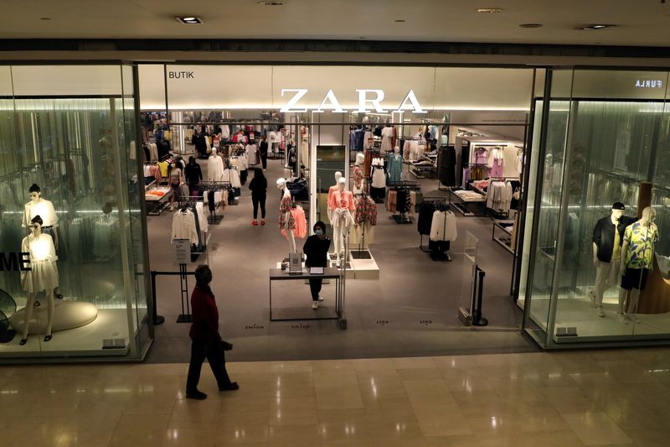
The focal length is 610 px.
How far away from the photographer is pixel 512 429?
19.2ft

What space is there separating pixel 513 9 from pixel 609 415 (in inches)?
162

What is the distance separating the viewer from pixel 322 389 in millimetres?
6566

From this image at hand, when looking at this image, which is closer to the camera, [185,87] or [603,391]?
[603,391]

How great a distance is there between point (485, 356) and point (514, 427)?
5.03ft

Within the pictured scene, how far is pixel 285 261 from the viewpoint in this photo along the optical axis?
9.26 m

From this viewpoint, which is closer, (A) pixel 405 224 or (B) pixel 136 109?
(B) pixel 136 109

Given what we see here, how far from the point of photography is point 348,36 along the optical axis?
7004mm

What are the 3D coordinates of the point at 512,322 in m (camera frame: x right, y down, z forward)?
(2.47, 1.37, 8.45)

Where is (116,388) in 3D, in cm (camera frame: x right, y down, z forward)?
(-234, 177, 653)

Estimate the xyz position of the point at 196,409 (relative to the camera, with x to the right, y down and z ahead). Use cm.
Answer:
(-140, 187, 613)

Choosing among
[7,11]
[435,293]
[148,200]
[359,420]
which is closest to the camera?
[7,11]

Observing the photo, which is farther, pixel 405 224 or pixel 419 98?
pixel 405 224

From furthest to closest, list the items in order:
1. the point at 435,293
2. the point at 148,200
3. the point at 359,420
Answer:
the point at 148,200 > the point at 435,293 > the point at 359,420

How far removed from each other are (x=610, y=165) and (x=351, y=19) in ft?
13.3

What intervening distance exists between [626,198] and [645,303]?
142 centimetres

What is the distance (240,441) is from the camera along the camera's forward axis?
18.4 ft

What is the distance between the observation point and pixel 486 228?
45.5 feet

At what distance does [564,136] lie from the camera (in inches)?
290

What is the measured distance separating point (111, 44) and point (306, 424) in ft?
16.9

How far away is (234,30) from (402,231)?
7839 mm

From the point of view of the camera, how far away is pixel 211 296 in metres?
6.12

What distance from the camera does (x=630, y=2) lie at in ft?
13.4
